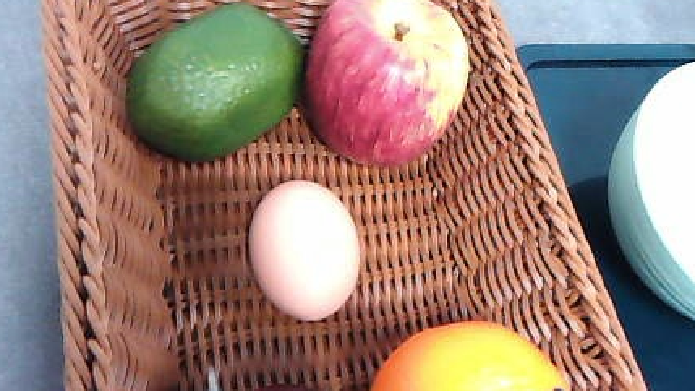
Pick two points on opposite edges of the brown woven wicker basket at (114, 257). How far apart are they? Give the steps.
True size ≈ 19.7 cm
Opposite edges: (58, 204), (562, 180)
Size in the image = √((562 − 58)² + (204 − 180)²) = 505 px
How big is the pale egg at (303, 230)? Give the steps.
True size ≈ 5.7 cm
Opposite edges: (303, 180), (303, 320)
Size in the image = 320 − 180 = 140 px
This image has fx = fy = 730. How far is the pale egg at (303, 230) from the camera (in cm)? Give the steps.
Depth = focal length × true size / size in the image = 730 × 5.7 / 140 = 29.7 cm
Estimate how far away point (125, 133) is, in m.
0.300
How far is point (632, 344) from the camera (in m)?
0.363
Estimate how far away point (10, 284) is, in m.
0.295
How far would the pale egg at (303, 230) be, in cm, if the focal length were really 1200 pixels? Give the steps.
Depth = focal length × true size / size in the image = 1200 × 5.7 / 140 = 48.9 cm
